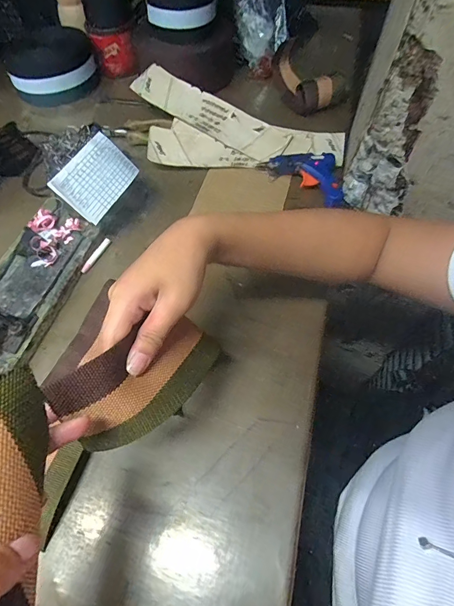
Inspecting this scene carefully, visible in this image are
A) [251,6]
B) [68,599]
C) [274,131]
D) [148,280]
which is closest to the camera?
[148,280]

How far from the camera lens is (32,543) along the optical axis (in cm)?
15.9

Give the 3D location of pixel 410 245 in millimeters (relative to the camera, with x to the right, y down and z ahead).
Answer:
(168, -53, 327)

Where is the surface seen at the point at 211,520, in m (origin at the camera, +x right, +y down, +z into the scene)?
(-0.015, 0.201, 0.331)

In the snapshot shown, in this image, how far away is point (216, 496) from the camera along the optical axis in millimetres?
341

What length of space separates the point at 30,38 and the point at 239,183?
597 mm

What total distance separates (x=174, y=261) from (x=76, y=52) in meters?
0.75

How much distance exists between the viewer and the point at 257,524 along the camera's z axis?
332 mm

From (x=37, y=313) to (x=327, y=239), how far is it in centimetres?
34.4

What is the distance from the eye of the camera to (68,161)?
0.42m

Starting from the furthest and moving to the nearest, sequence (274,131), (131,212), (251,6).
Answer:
(251,6) → (274,131) → (131,212)

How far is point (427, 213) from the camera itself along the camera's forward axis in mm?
454

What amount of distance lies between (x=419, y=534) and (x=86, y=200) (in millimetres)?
455

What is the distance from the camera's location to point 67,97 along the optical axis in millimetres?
683

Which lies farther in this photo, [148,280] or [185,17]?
[185,17]

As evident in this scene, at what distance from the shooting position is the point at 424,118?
1.179 feet

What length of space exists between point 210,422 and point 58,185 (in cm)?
32.4

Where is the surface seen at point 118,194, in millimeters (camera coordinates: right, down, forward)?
(-143, -143, 452)

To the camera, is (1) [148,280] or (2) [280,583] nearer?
(1) [148,280]

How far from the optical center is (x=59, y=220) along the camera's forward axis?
0.50 m

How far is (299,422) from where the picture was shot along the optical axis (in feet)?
1.22

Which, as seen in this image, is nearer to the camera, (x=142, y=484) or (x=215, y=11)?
(x=142, y=484)

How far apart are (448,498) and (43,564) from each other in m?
0.33
